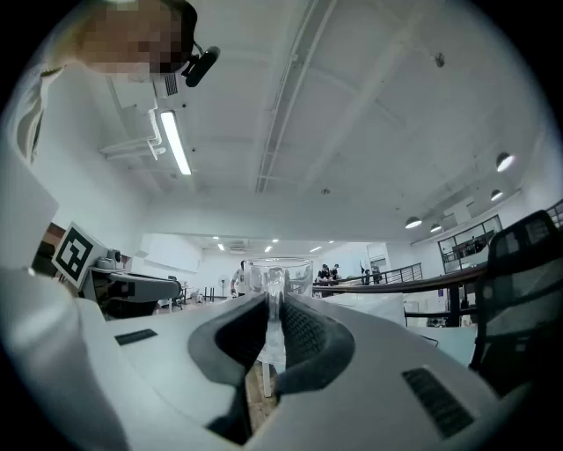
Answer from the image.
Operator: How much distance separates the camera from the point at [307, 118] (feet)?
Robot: 6
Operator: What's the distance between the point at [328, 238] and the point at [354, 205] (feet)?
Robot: 5
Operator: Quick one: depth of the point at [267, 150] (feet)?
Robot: 8
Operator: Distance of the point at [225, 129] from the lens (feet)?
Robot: 6
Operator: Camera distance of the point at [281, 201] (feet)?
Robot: 12
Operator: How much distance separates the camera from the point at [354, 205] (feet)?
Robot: 13
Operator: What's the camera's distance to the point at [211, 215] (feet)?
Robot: 10
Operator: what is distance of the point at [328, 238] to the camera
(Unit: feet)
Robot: 12
